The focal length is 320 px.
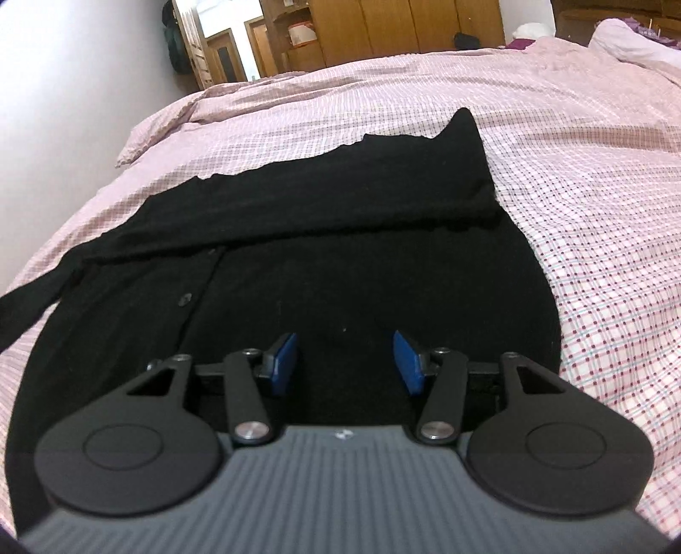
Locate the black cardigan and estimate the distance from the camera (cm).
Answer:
[340, 264], 20.2 cm

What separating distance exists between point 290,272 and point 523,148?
273mm

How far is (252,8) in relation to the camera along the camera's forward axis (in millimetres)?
2576

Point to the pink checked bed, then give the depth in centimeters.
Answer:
(595, 222), 17.5 centimeters

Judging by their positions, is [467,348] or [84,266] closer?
[467,348]

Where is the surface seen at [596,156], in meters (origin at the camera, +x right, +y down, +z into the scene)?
(0.268, -0.117, 0.245)

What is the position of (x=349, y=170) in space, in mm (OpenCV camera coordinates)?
(2, -97, 315)

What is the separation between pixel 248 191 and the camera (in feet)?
1.120

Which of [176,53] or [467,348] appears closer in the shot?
[467,348]

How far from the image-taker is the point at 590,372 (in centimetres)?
10.3

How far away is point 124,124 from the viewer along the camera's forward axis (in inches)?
69.77

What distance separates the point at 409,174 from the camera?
275 mm

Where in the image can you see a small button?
[186,299]

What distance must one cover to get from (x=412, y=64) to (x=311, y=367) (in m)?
1.027

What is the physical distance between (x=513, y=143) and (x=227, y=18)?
3932 millimetres

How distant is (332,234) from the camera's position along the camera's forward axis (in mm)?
233

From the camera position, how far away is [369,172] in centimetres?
29.7

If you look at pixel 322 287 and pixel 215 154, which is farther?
pixel 215 154

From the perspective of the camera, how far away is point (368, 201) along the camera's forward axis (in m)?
0.253

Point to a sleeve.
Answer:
(29,307)

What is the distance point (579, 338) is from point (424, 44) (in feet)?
9.724
